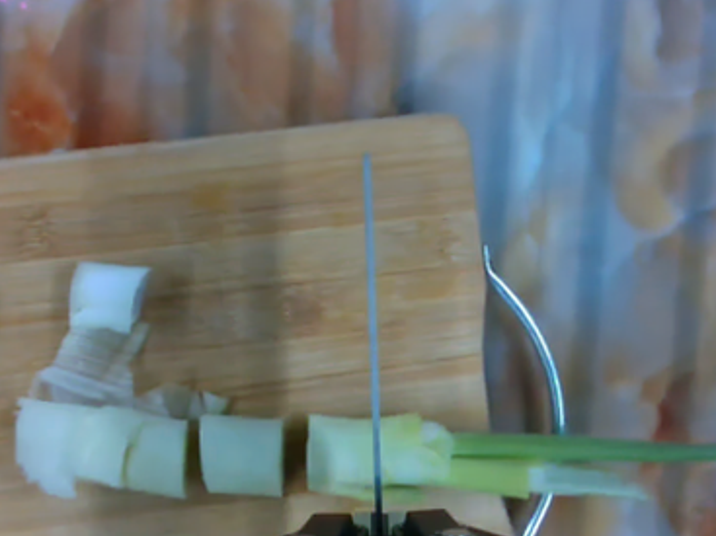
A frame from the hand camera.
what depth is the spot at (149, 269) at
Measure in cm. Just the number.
33.0

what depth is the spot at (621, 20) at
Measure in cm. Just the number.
34.5

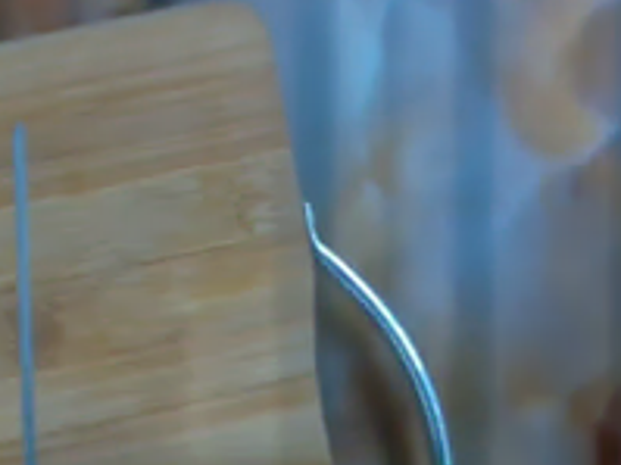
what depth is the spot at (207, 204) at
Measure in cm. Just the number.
34.2

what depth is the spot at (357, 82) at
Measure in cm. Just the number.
36.6

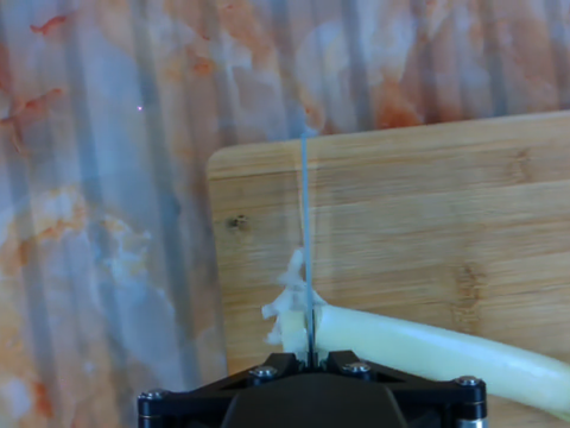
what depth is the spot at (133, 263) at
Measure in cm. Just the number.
31.5

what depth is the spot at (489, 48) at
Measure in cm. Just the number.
31.3

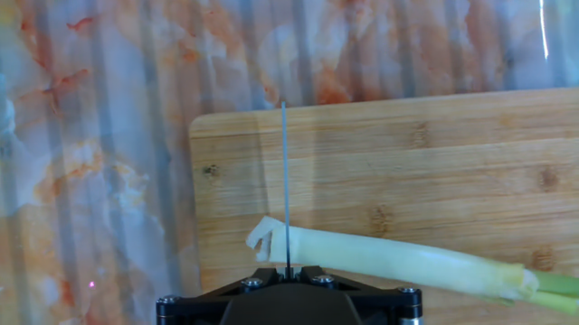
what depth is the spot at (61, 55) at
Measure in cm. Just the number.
32.2

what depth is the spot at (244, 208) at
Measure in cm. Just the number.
30.7

